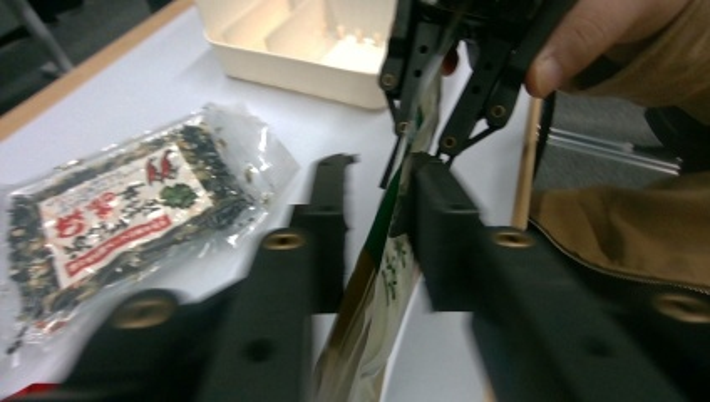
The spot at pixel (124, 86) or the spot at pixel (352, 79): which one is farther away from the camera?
the spot at pixel (124, 86)
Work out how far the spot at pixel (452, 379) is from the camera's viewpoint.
23.0 cm
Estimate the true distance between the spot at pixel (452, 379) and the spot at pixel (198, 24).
55.9 cm
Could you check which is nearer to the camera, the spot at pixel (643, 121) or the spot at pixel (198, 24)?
the spot at pixel (198, 24)
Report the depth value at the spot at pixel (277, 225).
30.2 cm
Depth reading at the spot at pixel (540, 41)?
14.0 cm
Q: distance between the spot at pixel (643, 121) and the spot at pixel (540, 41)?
171.7 cm
